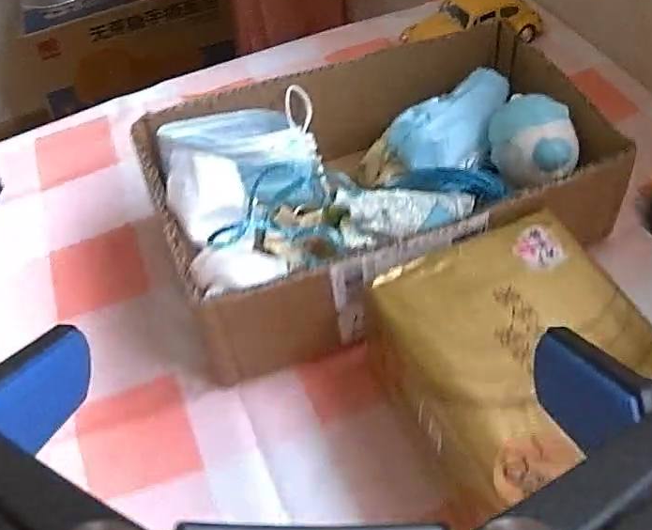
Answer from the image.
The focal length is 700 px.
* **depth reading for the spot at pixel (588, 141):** 348 millimetres
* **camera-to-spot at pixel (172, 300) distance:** 366 millimetres
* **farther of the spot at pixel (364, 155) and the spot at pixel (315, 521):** the spot at pixel (364, 155)
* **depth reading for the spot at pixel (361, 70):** 385 millimetres
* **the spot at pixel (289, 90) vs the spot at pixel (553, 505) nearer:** the spot at pixel (553, 505)
